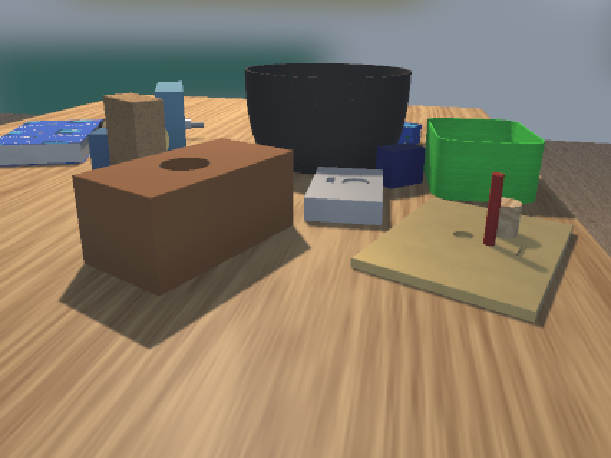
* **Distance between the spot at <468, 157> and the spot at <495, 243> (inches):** 6
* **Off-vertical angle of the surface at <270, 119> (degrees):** 7
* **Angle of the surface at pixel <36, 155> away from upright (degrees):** 2
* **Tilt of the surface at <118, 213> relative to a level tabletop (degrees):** 90
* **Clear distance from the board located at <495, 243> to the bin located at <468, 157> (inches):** 1
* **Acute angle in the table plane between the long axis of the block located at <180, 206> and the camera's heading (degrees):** 34
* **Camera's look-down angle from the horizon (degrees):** 23
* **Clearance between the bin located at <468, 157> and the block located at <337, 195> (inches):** 2
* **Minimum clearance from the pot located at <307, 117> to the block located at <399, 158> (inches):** 1
